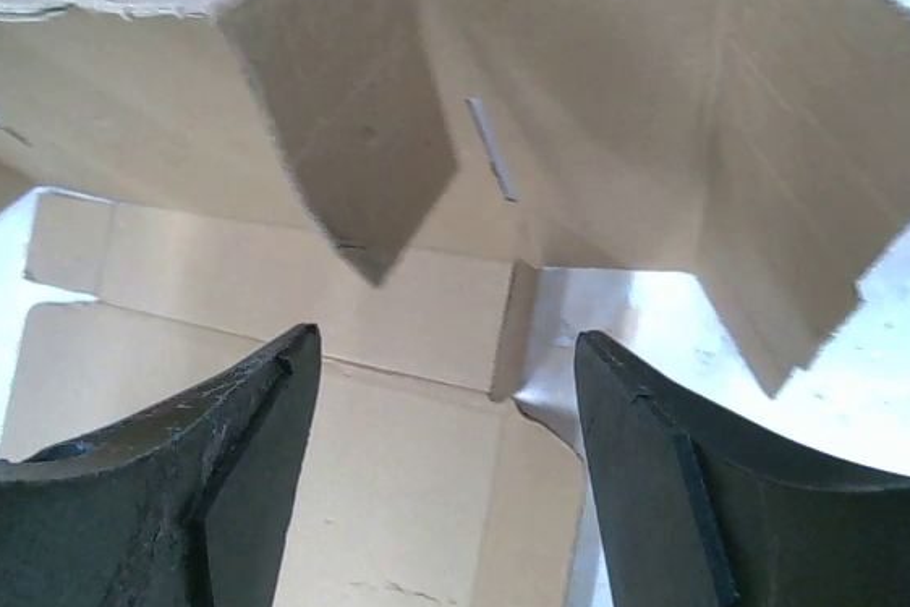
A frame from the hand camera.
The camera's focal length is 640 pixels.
Query: How far in front of the tool tip does the cardboard located at x=706, y=101 sit along the tool axis, ignoring sideways offset?
Result: 2.1 in
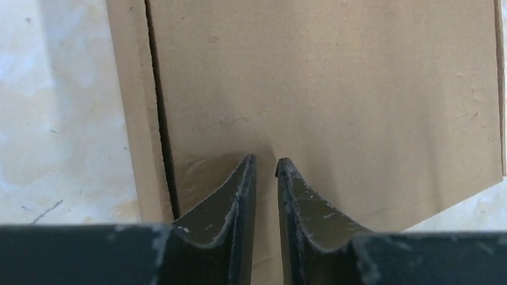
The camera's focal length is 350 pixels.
Query: How far in front of the tool tip does the cardboard located at x=327, y=40 sit along the tool axis, ignoring sideways offset?
Result: 2.2 in
